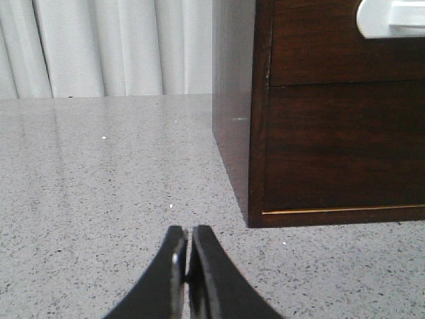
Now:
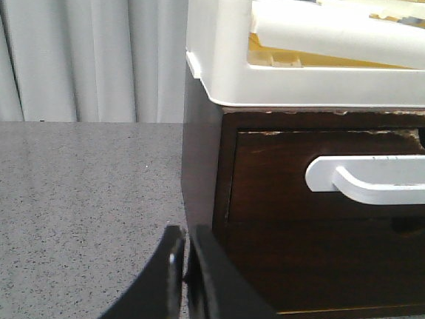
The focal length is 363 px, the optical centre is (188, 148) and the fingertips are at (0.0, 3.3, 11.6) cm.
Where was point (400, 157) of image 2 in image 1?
out of view
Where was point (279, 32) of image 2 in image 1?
out of view
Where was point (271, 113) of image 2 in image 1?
out of view
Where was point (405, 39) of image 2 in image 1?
out of view
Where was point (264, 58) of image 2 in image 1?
out of view
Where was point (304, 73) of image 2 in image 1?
out of view
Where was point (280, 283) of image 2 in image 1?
[332, 169]
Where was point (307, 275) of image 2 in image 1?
[364, 158]
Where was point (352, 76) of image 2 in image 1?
out of view
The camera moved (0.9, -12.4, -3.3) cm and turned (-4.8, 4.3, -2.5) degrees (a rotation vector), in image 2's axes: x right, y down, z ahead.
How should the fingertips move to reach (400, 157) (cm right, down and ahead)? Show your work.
In image 1: out of view, so can't triangulate
Depth by eye ≈ 27.7 cm
Right of the camera ≈ 16.0 cm
Down from the camera ≈ 0.7 cm
From the fingertips = (right, down, depth) - fingertips = (16.0, 0.7, 27.7) - (0.0, 3.3, 11.6) = (16.0, -2.6, 16.1) cm
Between the fingers? no
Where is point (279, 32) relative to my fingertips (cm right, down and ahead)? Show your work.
In image 1: out of view, so can't triangulate
Depth by eye ≈ 24.7 cm
Right of the camera = (x - centre x) * depth / focal length = (279 - 188) * 24.7 / 363 = 6.2 cm
Down from the camera = (y - centre y) * depth / focal length = (32 - 148) * 24.7 / 363 = -7.9 cm
From the fingertips = (right, down, depth) - fingertips = (6.2, -7.9, 24.7) - (0.0, 3.3, 11.6) = (6.2, -11.2, 13.1) cm
Between the fingers? no
